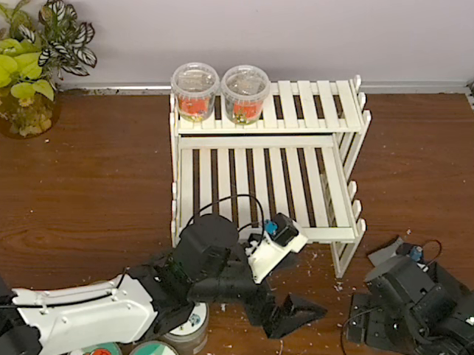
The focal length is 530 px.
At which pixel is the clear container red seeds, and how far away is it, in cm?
(195, 84), 76.8 cm
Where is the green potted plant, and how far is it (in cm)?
(15, 68), 97.8 cm
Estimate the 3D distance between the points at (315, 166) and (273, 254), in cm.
27.9
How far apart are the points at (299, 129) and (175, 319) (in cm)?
33.0
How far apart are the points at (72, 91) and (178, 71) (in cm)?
57.2
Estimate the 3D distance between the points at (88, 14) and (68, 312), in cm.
79.9
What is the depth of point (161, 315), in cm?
62.1
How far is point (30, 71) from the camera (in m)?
0.99
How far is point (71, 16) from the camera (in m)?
1.01
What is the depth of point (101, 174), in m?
1.10
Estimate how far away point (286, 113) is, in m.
0.81
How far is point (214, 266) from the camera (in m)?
0.66
